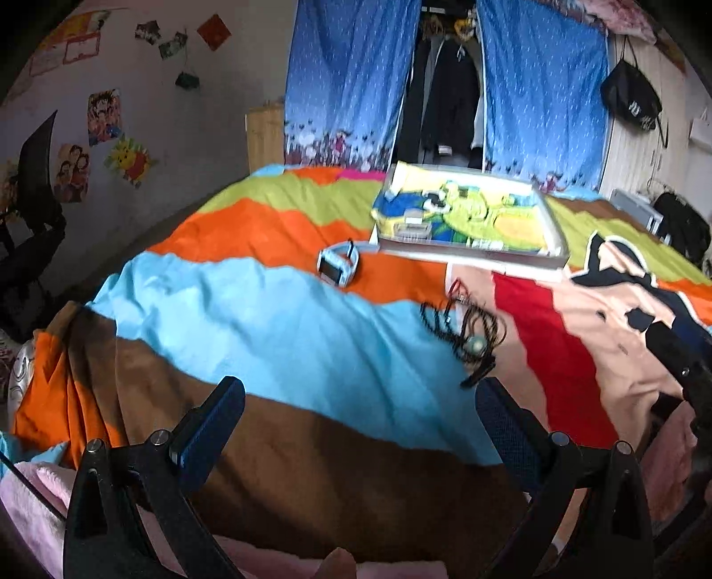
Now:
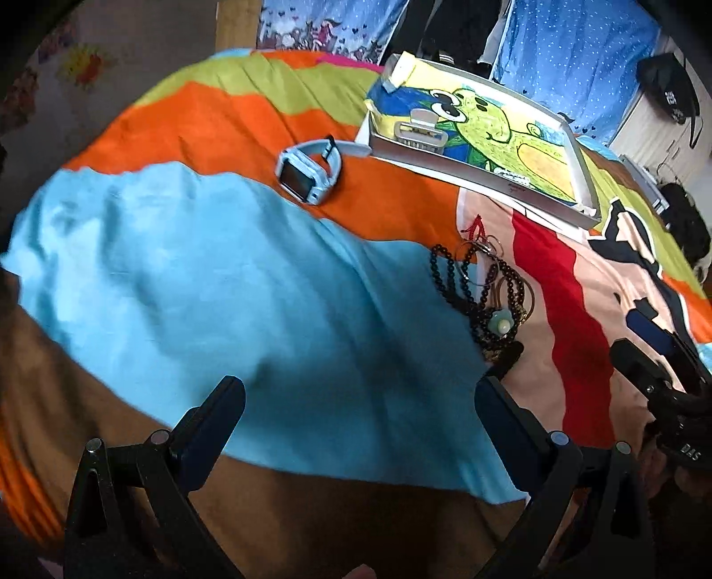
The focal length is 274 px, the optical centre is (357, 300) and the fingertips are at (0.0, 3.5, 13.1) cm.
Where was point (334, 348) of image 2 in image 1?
[357, 359]
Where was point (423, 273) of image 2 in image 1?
[416, 319]
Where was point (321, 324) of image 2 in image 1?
[349, 346]
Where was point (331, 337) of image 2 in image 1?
[355, 353]
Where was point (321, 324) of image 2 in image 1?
[350, 347]
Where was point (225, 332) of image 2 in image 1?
[290, 346]
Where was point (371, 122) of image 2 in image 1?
[377, 226]
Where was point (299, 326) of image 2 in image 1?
[336, 345]
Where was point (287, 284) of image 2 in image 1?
[328, 325]
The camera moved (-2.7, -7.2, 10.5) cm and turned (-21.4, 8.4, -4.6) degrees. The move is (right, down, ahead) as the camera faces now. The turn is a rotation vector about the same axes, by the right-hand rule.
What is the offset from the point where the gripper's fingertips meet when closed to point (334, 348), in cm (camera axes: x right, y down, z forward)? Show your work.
In image 1: (357, 359)
Lens distortion: small
Corrected for the turn = (357, 359) rotated by (21.4, -8.4, 4.6) degrees = (316, 254)
Shift in y = 254 - 348 = -94 px
Pixels from centre = 254 - 300 = -46 px
Depth = (focal length * move down - pixels from centre * move ahead) / shift = (274 * (-7.2) - (-46) * 10.5) / (-94) = (-1972.8 - (-483)) / (-94) = -1489.8 / (-94) = 15.8 cm
Right of the camera = (x - centre x) * depth / focal length = (334 - 357) * 15.8 / 274 = -1.3 cm
Down from the camera = (y - centre y) * depth / focal length = (348 - 300) * 15.8 / 274 = 2.8 cm
From the fingertips = (right, down, depth) - fingertips = (-1.3, 2.8, 15.8) - (0.0, 3.5, 13.1) = (-1.3, -0.7, 2.7) cm
Would the fingertips close on that exact spot? no
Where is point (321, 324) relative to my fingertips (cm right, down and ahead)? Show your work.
In image 1: (349, 346)
Lens distortion: small
Corrected for the turn = (349, 346) rotated by (21.4, -8.4, 4.6) degrees = (308, 240)
Shift in y = 240 - 324 = -84 px
Pixels from centre = 240 - 300 = -60 px
Depth = (focal length * move down - pixels from centre * move ahead) / shift = (274 * (-7.2) - (-60) * 10.5) / (-84) = (-1972.8 - (-630)) / (-84) = -1342.8 / (-84) = 16.0 cm
Right of the camera = (x - centre x) * depth / focal length = (321 - 357) * 16.0 / 274 = -2.1 cm
Down from the camera = (y - centre y) * depth / focal length = (324 - 300) * 16.0 / 274 = 1.4 cm
From the fingertips = (right, down, depth) - fingertips = (-2.1, 1.4, 16.0) - (0.0, 3.5, 13.1) = (-2.1, -2.1, 2.9) cm
Would the fingertips close on that exact spot? no
